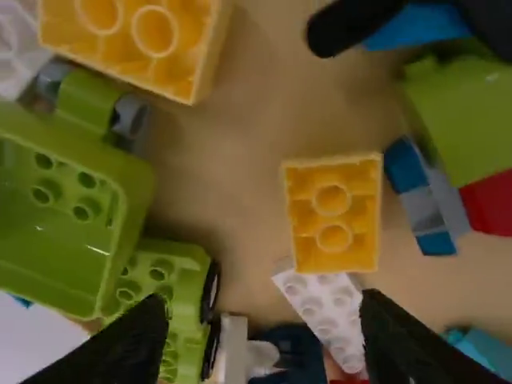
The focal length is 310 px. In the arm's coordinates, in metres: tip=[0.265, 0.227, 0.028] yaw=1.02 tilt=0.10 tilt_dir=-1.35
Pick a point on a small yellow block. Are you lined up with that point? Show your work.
Small yellow block: pixel (332, 214)
Going straight down, the gripper lands at: (272, 209)
Gap right in the picture ≈ 0.023 m
Gap up in the picture ≈ 0.012 m
Picture right, in the arm's axes = (cos(yaw), sin(yaw)) = (cos(1.02), sin(1.02)) = (0.523, 0.852)
Picture up, in the arm's axes = (-sin(yaw), cos(yaw)) = (-0.852, 0.523)
Move = gap right × picture right + gap up × picture up = 0.023 × (0.523, 0.852) + 0.012 × (-0.852, 0.523) = (0.002, 0.026) m
Target = tip + move = (0.265, 0.227) + (0.002, 0.026) = (0.267, 0.253) m
Length of the move = √(0.002² + 0.026²) = 0.026 m
Lined up (within 0.02 m)? 0.026 ≥ 0.02, so no
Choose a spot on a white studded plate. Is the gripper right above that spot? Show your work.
White studded plate: pixel (324, 313)
Going straight down, the gripper lands at: (272, 209)
Gap right in the picture ≈ 0.027 m
Gap up in the picture ≈ -0.054 m
Picture right, in the arm's axes = (cos(yaw), sin(yaw)) = (cos(1.02), sin(1.02)) = (0.523, 0.852)
Picture up, in the arm's axes = (-sin(yaw), cos(yaw)) = (-0.852, 0.523)
Move = gap right × picture right + gap up × picture up = 0.027 × (0.523, 0.852) + (-0.054) × (-0.852, 0.523) = (0.060, -0.005) m
Target = tip + move = (0.265, 0.227) + (0.060, -0.005) = (0.325, 0.222) m
Length of the move = √(0.060² + (-0.005)²) = 0.060 m
Lined up (within 0.02 m)? 0.060 ≥ 0.02, so no
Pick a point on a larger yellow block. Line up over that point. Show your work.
Larger yellow block: pixel (196, 67)
Going straight down, the gripper lands at: (272, 209)
Gap right in the picture ≈ -0.024 m
Gap up in the picture ≈ 0.063 m
Picture right, in the arm's axes = (cos(yaw), sin(yaw)) = (cos(1.02), sin(1.02)) = (0.523, 0.852)
Picture up, in the arm's axes = (-sin(yaw), cos(yaw)) = (-0.852, 0.523)
Move = gap right × picture right + gap up × picture up = -0.024 × (0.523, 0.852) + 0.063 × (-0.852, 0.523) = (-0.066, 0.013) m
Target = tip + move = (0.265, 0.227) + (-0.066, 0.013) = (0.199, 0.240) m
Length of the move = √((-0.066)² + 0.013²) = 0.067 m
Already lined up (within 0.02 m)? 0.067 ≥ 0.02, so no
